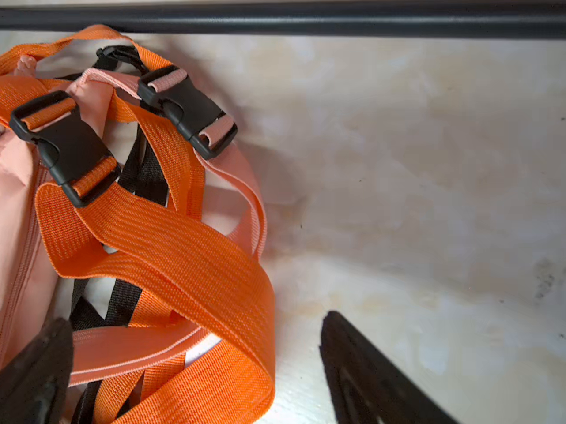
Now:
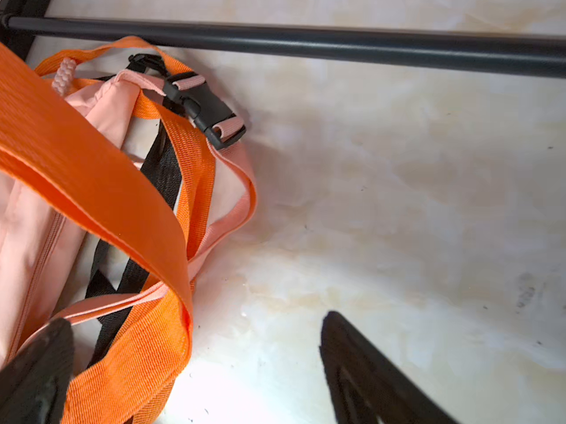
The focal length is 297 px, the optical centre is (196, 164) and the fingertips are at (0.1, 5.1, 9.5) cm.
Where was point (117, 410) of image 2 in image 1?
out of view
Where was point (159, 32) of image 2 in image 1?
[123, 17]
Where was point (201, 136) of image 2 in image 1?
[186, 143]
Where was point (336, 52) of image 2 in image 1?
[323, 27]
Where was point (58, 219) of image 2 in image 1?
[29, 250]
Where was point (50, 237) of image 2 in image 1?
[21, 270]
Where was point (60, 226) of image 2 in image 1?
[32, 256]
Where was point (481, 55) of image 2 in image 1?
[487, 19]
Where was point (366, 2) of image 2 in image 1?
out of view
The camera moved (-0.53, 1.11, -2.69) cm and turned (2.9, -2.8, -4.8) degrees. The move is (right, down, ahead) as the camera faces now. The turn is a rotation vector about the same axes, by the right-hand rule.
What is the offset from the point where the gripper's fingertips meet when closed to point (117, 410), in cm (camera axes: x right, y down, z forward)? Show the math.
In image 1: out of view, so can't triangulate
Depth by eye ≈ 18.6 cm
Right of the camera ≈ -4.9 cm
Down from the camera ≈ 14.4 cm
Offset = (right, down, depth) − fingertips = (-4.9, 14.4, 18.6) − (0.1, 5.1, 9.5) = (-5.0, 9.3, 9.1) cm
Would closing now pinch that exact spot? no
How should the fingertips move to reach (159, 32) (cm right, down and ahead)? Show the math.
In image 1: (123, 17)
Lens distortion: small
Without the rotation = (123, 17) rotated by (-2.9, 2.8, 4.8) degrees = (151, 32)
Disparity in x = 151 − 159 = -8 px, too small to triangulate
Depth by eye ≈ 27.3 cm
Right of the camera ≈ -3.4 cm
Down from the camera ≈ -11.3 cm
Offset = (right, down, depth) − fingertips = (-3.4, -11.3, 27.3) − (0.1, 5.1, 9.5) = (-3.5, -16.4, 17.8) cm
Would closing now pinch that exact spot? no
